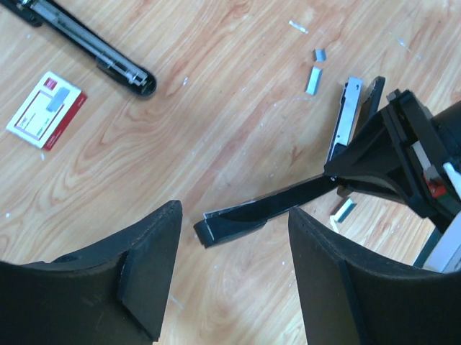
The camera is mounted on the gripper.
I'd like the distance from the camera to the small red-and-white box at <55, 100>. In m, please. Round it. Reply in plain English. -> Relative to the camera, the small red-and-white box at <55, 100> sits at a depth of 0.27 meters.
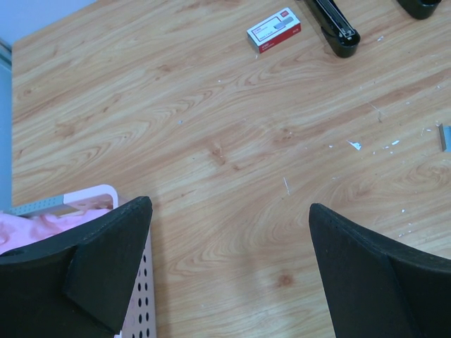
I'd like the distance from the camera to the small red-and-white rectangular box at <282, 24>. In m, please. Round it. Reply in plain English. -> Relative to the camera, the small red-and-white rectangular box at <282, 24> sits at a depth of 0.39 meters.
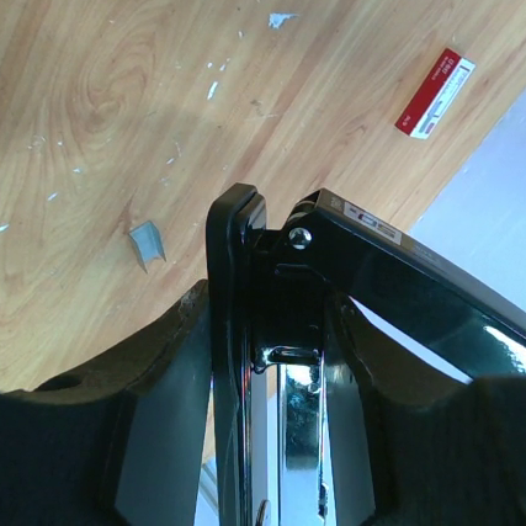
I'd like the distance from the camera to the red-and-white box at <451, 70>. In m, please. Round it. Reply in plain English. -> Relative to the camera, the red-and-white box at <451, 70> sits at a depth of 0.35 meters.
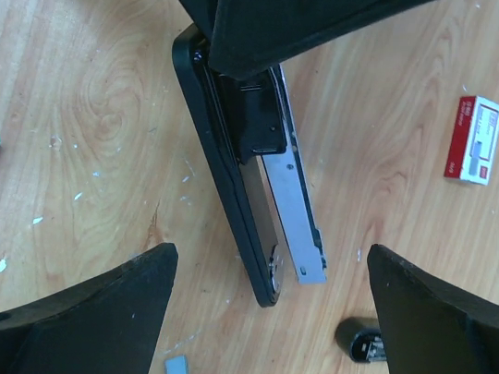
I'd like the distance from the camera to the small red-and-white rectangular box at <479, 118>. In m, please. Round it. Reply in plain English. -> Relative to the camera, the small red-and-white rectangular box at <479, 118> sits at a depth of 0.29 meters.
